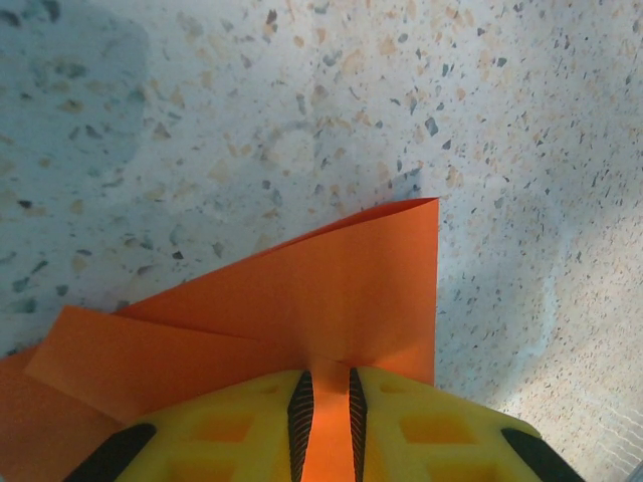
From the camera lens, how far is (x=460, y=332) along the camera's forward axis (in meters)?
0.126

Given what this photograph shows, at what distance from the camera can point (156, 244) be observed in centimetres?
6.4

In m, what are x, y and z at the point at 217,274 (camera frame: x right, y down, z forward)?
(-0.019, 0.006, 0.071)

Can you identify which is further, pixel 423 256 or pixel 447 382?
pixel 447 382

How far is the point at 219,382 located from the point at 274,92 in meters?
0.056

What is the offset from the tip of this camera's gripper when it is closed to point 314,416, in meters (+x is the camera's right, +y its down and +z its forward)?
(-0.003, 0.009, 0.003)

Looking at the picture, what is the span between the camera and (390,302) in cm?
9.7

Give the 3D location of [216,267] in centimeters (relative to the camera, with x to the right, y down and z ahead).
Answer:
(-1.9, 0.5, 7.1)

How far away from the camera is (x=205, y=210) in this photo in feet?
0.220

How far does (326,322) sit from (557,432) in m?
0.205

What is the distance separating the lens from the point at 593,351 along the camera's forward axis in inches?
8.27

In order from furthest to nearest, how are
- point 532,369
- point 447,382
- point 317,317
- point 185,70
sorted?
point 532,369 → point 447,382 → point 317,317 → point 185,70

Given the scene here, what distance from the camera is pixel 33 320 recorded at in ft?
0.188

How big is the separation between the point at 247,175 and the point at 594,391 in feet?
0.861

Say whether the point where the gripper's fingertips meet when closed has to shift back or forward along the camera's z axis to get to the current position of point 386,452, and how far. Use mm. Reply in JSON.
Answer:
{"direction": "back", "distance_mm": 37}

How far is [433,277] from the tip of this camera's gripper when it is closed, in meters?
0.039

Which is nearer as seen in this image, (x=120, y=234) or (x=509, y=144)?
(x=120, y=234)

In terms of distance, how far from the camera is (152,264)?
65 millimetres

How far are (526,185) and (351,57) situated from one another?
7.8 cm

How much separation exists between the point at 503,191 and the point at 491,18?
0.047 metres

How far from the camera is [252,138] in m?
0.068

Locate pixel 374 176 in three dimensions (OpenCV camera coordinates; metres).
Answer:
(0.012, -0.014, 0.086)

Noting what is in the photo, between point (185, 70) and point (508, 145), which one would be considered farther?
point (508, 145)

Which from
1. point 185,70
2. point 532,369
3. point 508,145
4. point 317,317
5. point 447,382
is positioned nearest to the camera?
point 185,70

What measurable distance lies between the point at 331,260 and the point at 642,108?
6.11 inches

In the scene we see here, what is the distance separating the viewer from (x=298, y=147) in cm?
7.4

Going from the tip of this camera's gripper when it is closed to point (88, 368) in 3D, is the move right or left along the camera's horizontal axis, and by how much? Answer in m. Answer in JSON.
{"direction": "left", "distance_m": 0.039}
